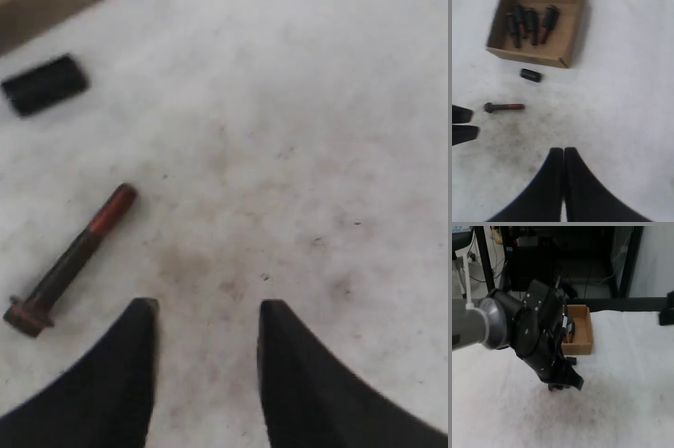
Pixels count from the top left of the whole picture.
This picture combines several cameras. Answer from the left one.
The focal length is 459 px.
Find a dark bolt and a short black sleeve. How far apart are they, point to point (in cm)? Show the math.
Dark bolt: at (73, 262), depth ≈ 19.3 cm
Short black sleeve: at (45, 84), depth ≈ 20.3 cm
Difference in the image plane ≈ 7.8 cm
Depth difference = 20.3 - 19.3 = 1.0 cm
Total distance = √(difference in the image plane² + depth difference²) = √(7.8² + 1.0²) = 7.9 cm
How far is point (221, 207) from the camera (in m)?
0.223
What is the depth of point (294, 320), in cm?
10.4
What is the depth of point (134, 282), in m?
0.206
